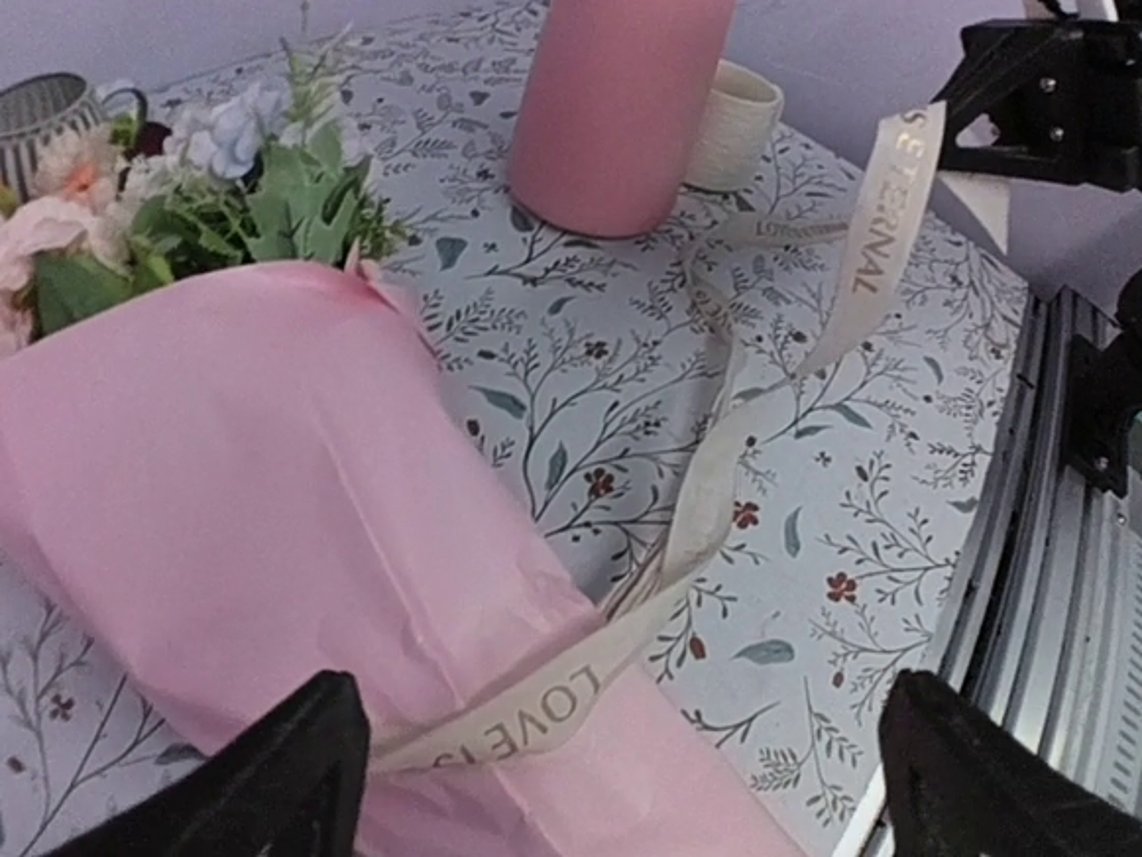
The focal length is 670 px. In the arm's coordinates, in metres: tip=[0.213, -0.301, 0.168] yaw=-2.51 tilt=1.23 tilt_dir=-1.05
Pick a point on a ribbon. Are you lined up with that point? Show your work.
Ribbon: at (865, 246)
Where the gripper would land, going straight down: (528, 794)
Error right in the image ≈ 0.093 m
Error up in the image ≈ 0.168 m
Image right, in the arm's axes = (cos(yaw), sin(yaw)) = (cos(-2.51), sin(-2.51)) = (-0.807, -0.590)
Image up, in the arm's axes = (-sin(yaw), cos(yaw)) = (0.590, -0.807)
Move = error right · image right + error up · image up = 0.093 · (-0.807, -0.590) + 0.168 · (0.590, -0.807) = (0.024, -0.190) m
Goal = tip + move = (0.213, -0.301) + (0.024, -0.190) = (0.237, -0.491) m
Distance to move = √(0.024² + (-0.190)²) = 0.192 m
Lined up (within 0.02 m)? 0.192 ≥ 0.02, so no
